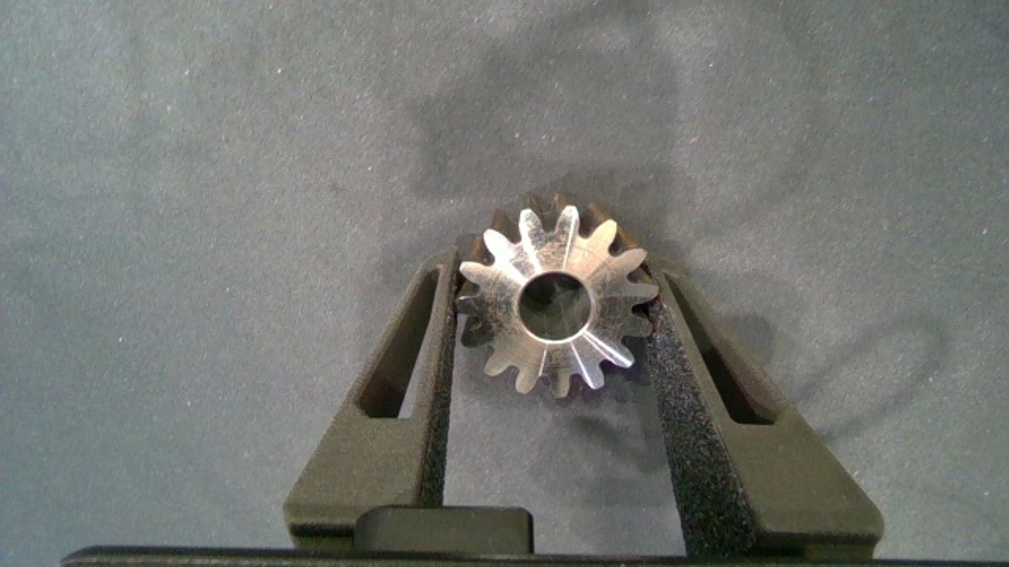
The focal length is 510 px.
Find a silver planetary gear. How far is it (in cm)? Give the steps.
Position in the image: (552, 304)
Edge pixels: (534, 212), (588, 386)
Apparent span = sqrt((588 - 534)^2 + (386 - 212)^2) = 182 px
Physical span: about 4.1 cm
Distance from the camera = focal length * physical span / apparent span = 510 * 4.1 / 182 = 11.5 cm
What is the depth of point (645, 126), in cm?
11.8
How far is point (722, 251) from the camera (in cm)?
12.6
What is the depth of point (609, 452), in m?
0.144
